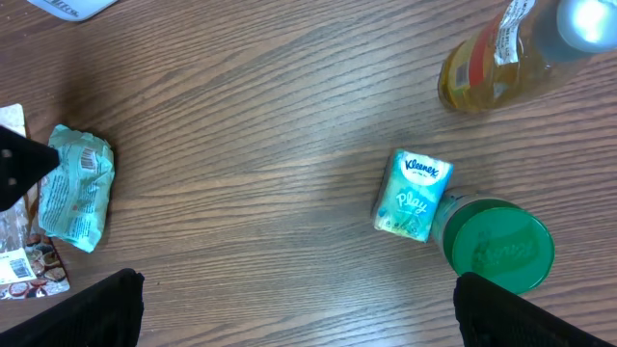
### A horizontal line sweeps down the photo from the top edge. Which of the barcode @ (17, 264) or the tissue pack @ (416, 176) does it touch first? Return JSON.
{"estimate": "the tissue pack"}

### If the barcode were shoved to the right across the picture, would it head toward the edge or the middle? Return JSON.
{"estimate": "the middle"}

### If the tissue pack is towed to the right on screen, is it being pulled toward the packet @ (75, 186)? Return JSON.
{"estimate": "no"}

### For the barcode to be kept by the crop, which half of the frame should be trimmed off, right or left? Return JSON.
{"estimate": "right"}

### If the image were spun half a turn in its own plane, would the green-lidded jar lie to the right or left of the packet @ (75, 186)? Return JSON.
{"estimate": "left"}

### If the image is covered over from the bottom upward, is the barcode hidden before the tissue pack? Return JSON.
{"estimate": "yes"}

